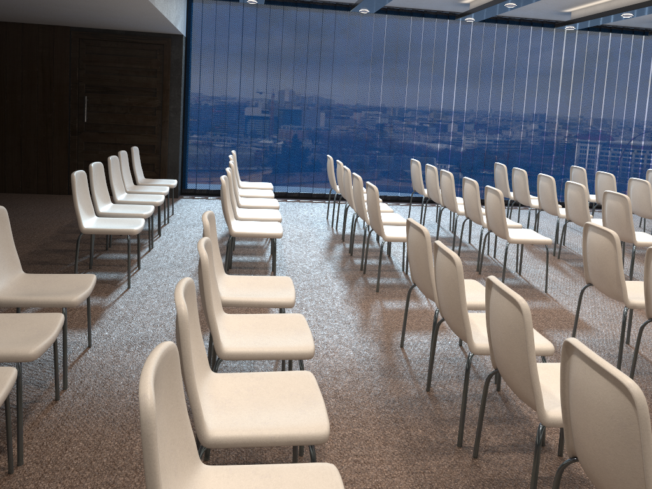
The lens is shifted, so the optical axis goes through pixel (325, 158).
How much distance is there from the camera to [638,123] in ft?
31.7

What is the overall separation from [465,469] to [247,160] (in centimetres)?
677

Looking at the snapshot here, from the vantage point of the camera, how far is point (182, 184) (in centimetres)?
882

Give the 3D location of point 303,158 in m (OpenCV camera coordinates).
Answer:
(-0.36, 0.01, 8.92)

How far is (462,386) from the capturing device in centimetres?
319

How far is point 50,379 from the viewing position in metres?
3.01

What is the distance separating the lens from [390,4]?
868cm

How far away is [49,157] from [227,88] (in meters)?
2.78

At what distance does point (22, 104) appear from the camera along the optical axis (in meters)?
8.05

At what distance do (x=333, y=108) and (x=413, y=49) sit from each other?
160 centimetres

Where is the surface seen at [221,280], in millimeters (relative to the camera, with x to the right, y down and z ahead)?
(-626, 730, 3335)

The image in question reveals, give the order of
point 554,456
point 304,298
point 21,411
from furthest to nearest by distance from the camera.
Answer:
point 304,298, point 554,456, point 21,411

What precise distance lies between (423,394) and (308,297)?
5.21 ft

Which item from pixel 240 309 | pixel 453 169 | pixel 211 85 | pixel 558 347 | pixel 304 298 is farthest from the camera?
pixel 453 169

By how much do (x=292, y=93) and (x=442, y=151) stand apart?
2661 mm

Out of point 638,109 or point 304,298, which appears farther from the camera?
point 638,109

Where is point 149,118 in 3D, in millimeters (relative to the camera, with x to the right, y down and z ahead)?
(-2642, -601, 8344)

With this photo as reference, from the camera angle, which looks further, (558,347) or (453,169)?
(453,169)

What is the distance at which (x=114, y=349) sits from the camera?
340cm

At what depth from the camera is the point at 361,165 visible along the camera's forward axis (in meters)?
9.10

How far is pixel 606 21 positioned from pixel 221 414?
25.2 ft

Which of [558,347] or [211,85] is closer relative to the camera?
[558,347]

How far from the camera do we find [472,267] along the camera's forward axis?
18.5 ft
